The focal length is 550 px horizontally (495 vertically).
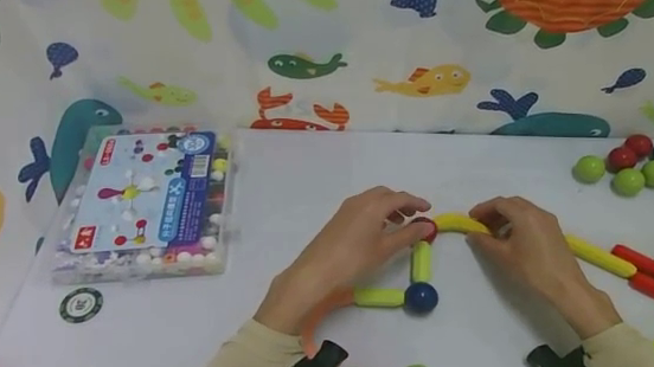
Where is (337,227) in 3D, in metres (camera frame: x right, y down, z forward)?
(0.011, 0.043, 0.496)

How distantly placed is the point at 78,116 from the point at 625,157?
2.185 feet

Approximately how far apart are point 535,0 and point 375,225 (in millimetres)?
284

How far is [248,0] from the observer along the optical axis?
544 mm

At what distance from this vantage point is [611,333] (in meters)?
0.445

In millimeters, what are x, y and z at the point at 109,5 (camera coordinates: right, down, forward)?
(-210, -194, 576)

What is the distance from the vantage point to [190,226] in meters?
0.607

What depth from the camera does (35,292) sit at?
626 millimetres

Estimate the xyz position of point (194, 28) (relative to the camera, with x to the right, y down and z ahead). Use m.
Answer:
(-0.133, -0.176, 0.590)

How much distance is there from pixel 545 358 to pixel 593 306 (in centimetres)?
8.1

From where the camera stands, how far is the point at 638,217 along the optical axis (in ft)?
1.986

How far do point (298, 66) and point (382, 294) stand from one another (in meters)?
0.289

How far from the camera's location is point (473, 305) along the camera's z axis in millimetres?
569

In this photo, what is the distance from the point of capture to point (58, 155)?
2.239ft

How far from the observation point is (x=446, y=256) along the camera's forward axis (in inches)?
23.91

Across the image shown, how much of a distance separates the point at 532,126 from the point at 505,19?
0.203m

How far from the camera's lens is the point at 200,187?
635 mm
